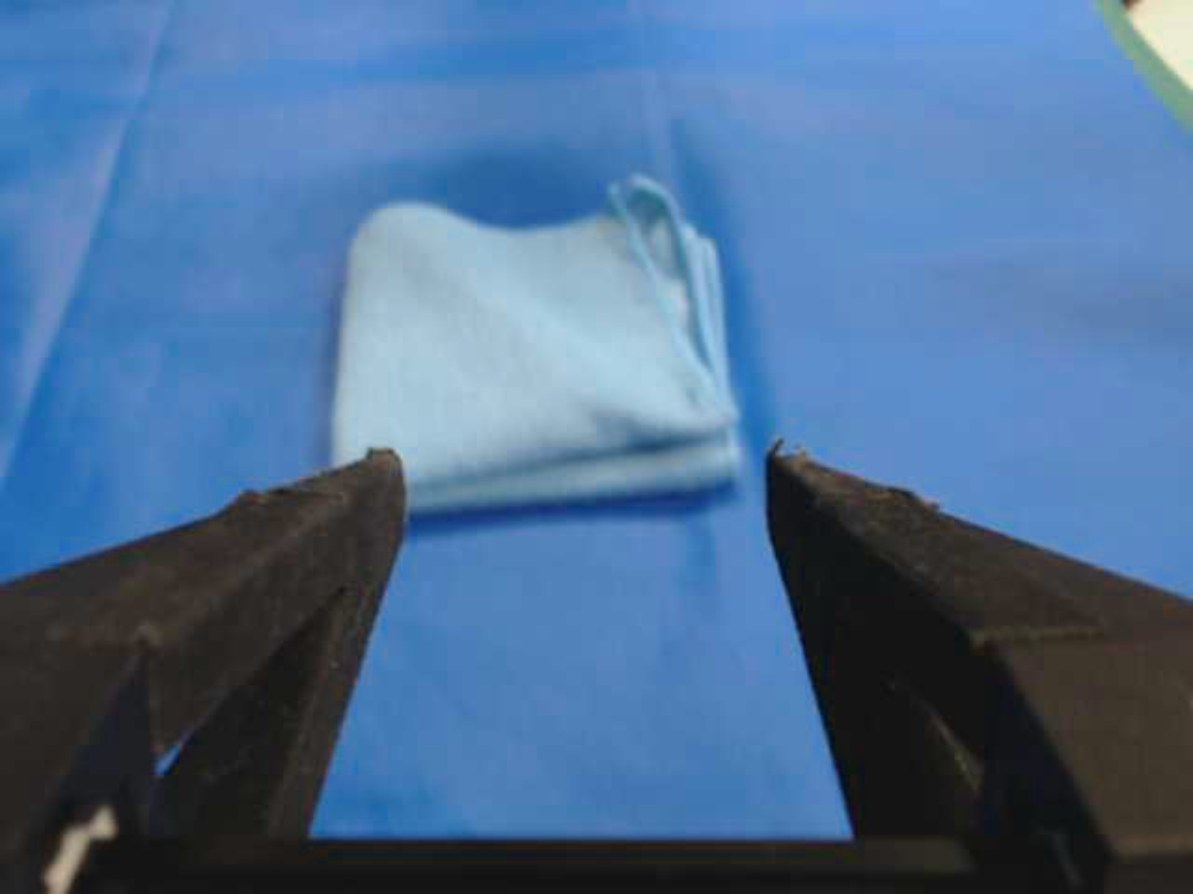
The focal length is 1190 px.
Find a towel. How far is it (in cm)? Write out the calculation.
Position in the image: (532, 354)
Endpoints: (338, 364), (724, 329)
Size in the image = sqrt((724 - 338)^2 + (364 - 329)^2) = 388 px
Physical size: about 15.0 cm
Distance = focal length * physical size / size in the image = 1190 * 15.0 / 388 = 46.0 cm
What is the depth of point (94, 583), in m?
0.106
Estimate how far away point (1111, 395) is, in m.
0.435
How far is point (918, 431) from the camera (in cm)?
42.7
